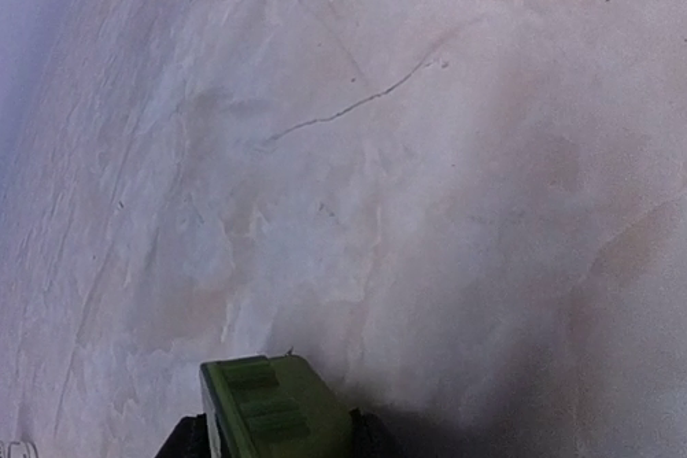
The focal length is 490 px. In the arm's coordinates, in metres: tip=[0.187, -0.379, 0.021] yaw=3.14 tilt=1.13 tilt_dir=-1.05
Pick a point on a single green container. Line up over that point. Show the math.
Single green container: pixel (274, 431)
Going straight down, the gripper lands at: (278, 435)
Error right in the image ≈ 0.014 m
Error up in the image ≈ 0.002 m
Image right, in the arm's axes = (cos(yaw), sin(yaw)) = (cos(3.14), sin(3.14)) = (-1.000, 0.002)
Image up, in the arm's axes = (-sin(yaw), cos(yaw)) = (-0.002, -1.000)
Move = error right × image right + error up × image up = 0.014 × (-1.000, 0.002) + 0.002 × (-0.002, -1.000) = (-0.014, -0.002) m
New position = tip + move = (0.187, -0.379) + (-0.014, -0.002) = (0.173, -0.381) m
Distance to move = √((-0.014)² + (-0.002)²) = 0.014 m
Lined up before moving (within 0.02 m)? 0.014 < 0.02, so yes
